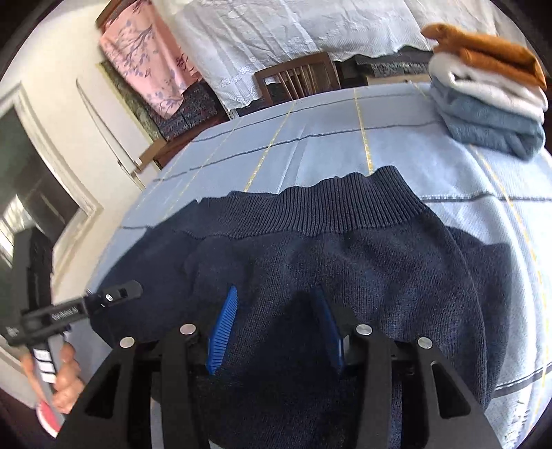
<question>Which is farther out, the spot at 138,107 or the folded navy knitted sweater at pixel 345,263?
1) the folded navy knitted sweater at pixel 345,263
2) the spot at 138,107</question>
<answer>2) the spot at 138,107</answer>
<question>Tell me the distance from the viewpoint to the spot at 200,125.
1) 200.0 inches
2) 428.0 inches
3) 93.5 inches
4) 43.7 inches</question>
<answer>4) 43.7 inches</answer>
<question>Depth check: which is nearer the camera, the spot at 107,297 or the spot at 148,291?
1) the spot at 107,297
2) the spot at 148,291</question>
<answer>1) the spot at 107,297</answer>
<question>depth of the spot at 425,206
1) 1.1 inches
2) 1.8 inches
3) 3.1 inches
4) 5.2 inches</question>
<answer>4) 5.2 inches</answer>
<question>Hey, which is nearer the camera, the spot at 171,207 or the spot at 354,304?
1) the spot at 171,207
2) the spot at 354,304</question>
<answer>2) the spot at 354,304</answer>
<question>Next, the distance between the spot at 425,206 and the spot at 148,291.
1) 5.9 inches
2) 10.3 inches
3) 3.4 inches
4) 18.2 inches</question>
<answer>2) 10.3 inches</answer>
